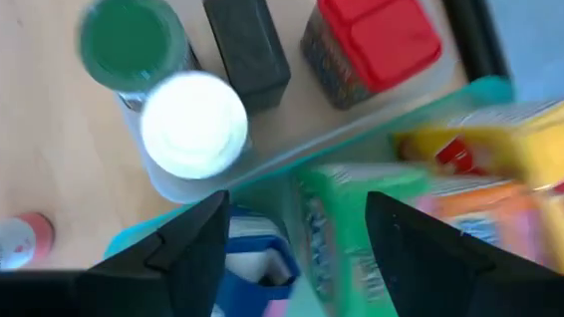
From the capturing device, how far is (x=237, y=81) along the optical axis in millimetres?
158

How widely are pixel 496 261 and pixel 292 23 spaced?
22.2 centimetres

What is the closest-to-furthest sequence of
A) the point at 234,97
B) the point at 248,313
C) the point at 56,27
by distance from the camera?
the point at 248,313 → the point at 234,97 → the point at 56,27

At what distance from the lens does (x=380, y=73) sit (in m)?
0.166

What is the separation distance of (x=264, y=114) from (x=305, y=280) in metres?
0.130

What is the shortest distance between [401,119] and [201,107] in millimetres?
173

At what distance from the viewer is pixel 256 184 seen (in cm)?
24.5

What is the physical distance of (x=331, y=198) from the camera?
132 millimetres

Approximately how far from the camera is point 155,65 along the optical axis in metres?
0.132

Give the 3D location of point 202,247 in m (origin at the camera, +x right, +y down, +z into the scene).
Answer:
(-0.019, 0.021, 0.076)

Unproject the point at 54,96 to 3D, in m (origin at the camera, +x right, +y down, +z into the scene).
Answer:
(-0.170, -0.046, 0.232)

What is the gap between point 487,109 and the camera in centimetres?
18.1

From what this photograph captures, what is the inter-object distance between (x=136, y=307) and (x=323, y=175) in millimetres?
108

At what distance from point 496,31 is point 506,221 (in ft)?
0.592

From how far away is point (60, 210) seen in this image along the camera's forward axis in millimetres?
233

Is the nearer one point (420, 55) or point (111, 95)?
point (420, 55)

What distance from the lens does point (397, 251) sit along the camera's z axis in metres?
0.086

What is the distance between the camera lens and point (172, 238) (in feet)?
0.229

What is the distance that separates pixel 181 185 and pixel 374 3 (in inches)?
5.55

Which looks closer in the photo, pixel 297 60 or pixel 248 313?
pixel 248 313

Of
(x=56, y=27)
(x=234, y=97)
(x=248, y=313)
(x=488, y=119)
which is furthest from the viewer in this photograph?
(x=56, y=27)

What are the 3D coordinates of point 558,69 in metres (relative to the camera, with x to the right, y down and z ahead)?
(0.221, -0.071, 0.263)

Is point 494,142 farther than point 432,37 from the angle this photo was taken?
No
